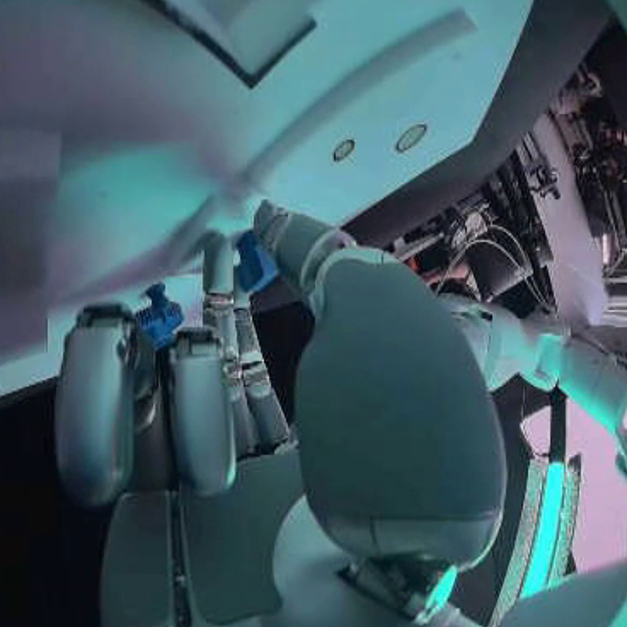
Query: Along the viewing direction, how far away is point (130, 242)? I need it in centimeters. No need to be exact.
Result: 8 centimetres.
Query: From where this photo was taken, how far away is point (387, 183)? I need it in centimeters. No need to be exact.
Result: 18 centimetres.
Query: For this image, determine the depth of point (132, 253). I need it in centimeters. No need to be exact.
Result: 9 centimetres.
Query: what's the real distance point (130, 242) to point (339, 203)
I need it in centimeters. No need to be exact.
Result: 14 centimetres.
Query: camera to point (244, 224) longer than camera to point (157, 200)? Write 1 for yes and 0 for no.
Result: 1
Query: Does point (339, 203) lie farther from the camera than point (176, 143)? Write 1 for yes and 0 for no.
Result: 1
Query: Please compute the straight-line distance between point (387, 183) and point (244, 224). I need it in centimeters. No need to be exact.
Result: 13 centimetres.
